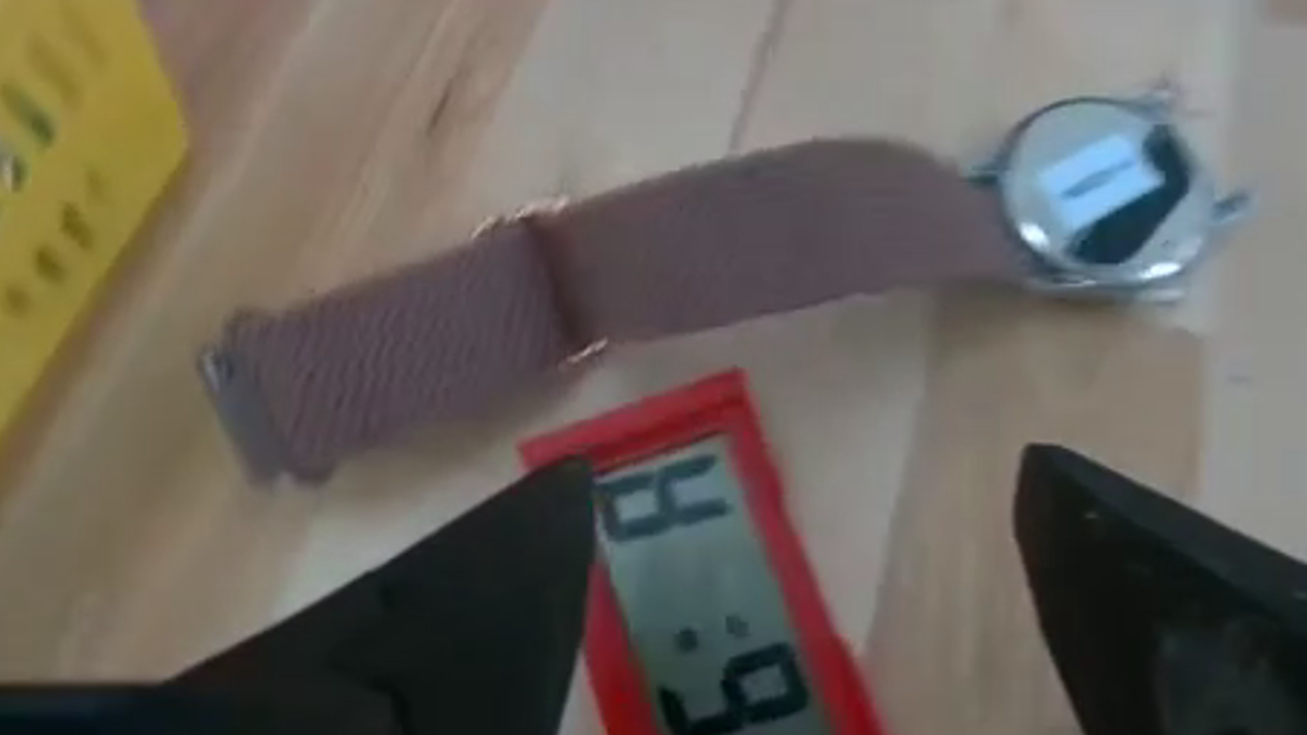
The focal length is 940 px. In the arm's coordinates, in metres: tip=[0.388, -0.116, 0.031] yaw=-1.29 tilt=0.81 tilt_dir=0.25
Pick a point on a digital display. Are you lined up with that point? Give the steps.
Digital display: at (718, 612)
Going straight down, the gripper lands at: (796, 557)
Gap right in the image: about -0.012 m
Gap up in the image: about -0.008 m
Image right, in the arm's axes = (cos(yaw), sin(yaw)) = (cos(-1.29), sin(-1.29)) = (0.277, -0.961)
Image up, in the arm's axes = (-sin(yaw), cos(yaw)) = (0.961, 0.277)
Move = gap right * image right + gap up * image up = -0.012 * (0.277, -0.961) + (-0.008) * (0.961, 0.277) = (-0.011, 0.009) m
New position = tip + move = (0.388, -0.116) + (-0.011, 0.009) = (0.377, -0.107) m
Length of the move = sqrt((-0.011)^2 + 0.009^2) = 0.014 m
Lined up (within 0.02 m)? 0.014 < 0.02, so yes
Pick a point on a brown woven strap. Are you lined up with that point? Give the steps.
Brown woven strap: at (611, 296)
Going straight down, the gripper lands at: (796, 557)
Gap right in the image: about -0.028 m
Gap up in the image: about 0.036 m
Image right, in the arm's axes = (cos(yaw), sin(yaw)) = (cos(-1.29), sin(-1.29)) = (0.277, -0.961)
Image up, in the arm's axes = (-sin(yaw), cos(yaw)) = (0.961, 0.277)
Move = gap right * image right + gap up * image up = -0.028 * (0.277, -0.961) + 0.036 * (0.961, 0.277) = (0.027, 0.037) m
New position = tip + move = (0.388, -0.116) + (0.027, 0.037) = (0.415, -0.079) m
Length of the move = sqrt(0.027^2 + 0.037^2) = 0.046 m
Lined up (within 0.02 m)? 0.046 >= 0.02, so no
